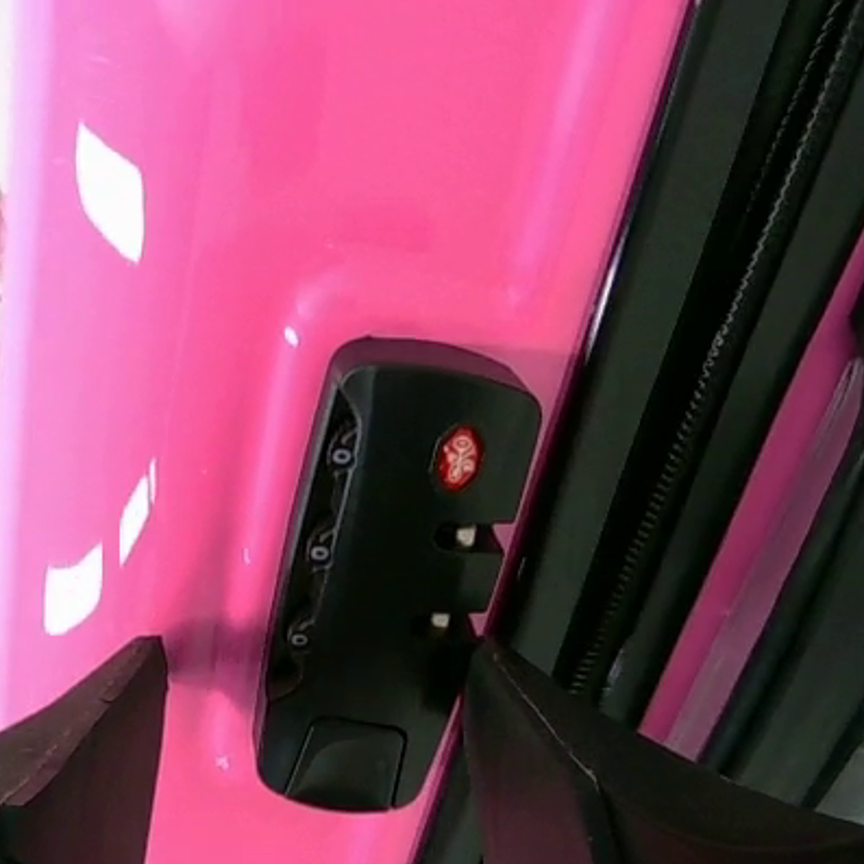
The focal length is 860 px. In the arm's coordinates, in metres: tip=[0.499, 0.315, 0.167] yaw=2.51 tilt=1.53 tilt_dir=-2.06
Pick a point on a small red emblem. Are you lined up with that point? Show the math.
Small red emblem: pixel (462, 453)
Spot straight below the gripper: (311, 648)
Gap right in the image: about 0.043 m
Gap up in the image: about 0.013 m
Image right, in the arm's axes = (cos(yaw), sin(yaw)) = (cos(2.51), sin(2.51)) = (-0.807, 0.590)
Image up, in the arm's axes = (-sin(yaw), cos(yaw)) = (-0.590, -0.807)
Move = gap right * image right + gap up * image up = 0.043 * (-0.807, 0.590) + 0.013 * (-0.590, -0.807) = (-0.042, 0.015) m
Goal = tip + move = (0.499, 0.315) + (-0.042, 0.015) = (0.457, 0.330) m
Distance to move = sqrt((-0.042)^2 + 0.015^2) = 0.045 m
Lined up (within 0.02 m)? 0.045 >= 0.02, so no
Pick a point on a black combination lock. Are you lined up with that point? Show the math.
Black combination lock: pixel (377, 582)
Spot straight below the gripper: (311, 648)
Gap right in the image: about 0.026 m
Gap up in the image: about 0.000 m
Image right, in the arm's axes = (cos(yaw), sin(yaw)) = (cos(2.51), sin(2.51)) = (-0.807, 0.590)
Image up, in the arm's axes = (-sin(yaw), cos(yaw)) = (-0.590, -0.807)
Move = gap right * image right + gap up * image up = 0.026 * (-0.807, 0.590) + 0.000 * (-0.590, -0.807) = (-0.021, 0.015) m
Goal = tip + move = (0.499, 0.315) + (-0.021, 0.015) = (0.478, 0.330) m
Distance to move = sqrt((-0.021)^2 + 0.015^2) = 0.026 m
Lined up (within 0.02 m)? 0.026 >= 0.02, so no
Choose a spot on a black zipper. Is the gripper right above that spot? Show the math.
Black zipper: pixel (736, 318)
Spot straight below the gripper: (311, 648)
Gap right in the image: about 0.063 m
Gap up in the image: about 0.031 m
Image right, in the arm's axes = (cos(yaw), sin(yaw)) = (cos(2.51), sin(2.51)) = (-0.807, 0.590)
Image up, in the arm's axes = (-sin(yaw), cos(yaw)) = (-0.590, -0.807)
Move = gap right * image right + gap up * image up = 0.063 * (-0.807, 0.590) + 0.031 * (-0.590, -0.807) = (-0.069, 0.012) m
Goal = tip + move = (0.499, 0.315) + (-0.069, 0.012) = (0.430, 0.327) m
Distance to move = sqrt((-0.069)^2 + 0.012^2) = 0.070 m
Lined up (within 0.02 m)? 0.070 >= 0.02, so no
